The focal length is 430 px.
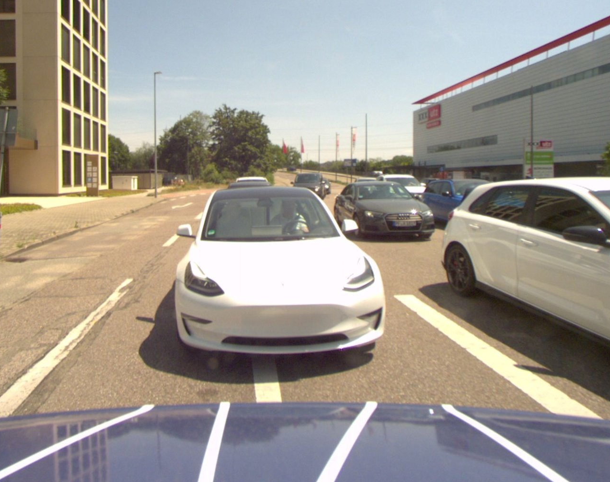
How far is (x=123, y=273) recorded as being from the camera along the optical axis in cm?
776

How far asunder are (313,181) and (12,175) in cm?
2405

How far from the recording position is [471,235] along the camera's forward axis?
560cm

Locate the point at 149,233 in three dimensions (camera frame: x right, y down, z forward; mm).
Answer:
(-5163, -243, 13489)

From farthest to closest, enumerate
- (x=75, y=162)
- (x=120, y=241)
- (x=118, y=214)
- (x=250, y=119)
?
1. (x=250, y=119)
2. (x=75, y=162)
3. (x=118, y=214)
4. (x=120, y=241)

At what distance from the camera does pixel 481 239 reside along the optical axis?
5356mm

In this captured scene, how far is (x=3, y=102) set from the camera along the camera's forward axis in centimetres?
2863

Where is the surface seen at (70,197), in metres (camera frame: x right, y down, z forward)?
(-18.97, -3.39, 31.77)

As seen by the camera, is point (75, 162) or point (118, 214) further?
point (75, 162)

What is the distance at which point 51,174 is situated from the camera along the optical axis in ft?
103

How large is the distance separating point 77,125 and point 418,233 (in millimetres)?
35215

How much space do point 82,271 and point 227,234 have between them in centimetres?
404

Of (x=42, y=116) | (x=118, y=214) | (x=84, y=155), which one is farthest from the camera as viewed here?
(x=84, y=155)

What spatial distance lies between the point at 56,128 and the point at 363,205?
30138 millimetres

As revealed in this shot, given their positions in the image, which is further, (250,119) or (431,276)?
(250,119)

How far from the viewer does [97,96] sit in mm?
40693

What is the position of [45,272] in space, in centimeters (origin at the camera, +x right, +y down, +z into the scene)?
(-519, 65, 794)

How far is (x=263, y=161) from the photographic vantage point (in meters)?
75.7

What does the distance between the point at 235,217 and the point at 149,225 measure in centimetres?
1099

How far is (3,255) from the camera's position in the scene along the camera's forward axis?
9306 mm

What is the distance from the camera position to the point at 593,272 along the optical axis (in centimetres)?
388

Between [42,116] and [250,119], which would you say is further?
[250,119]

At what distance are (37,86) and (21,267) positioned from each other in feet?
96.3
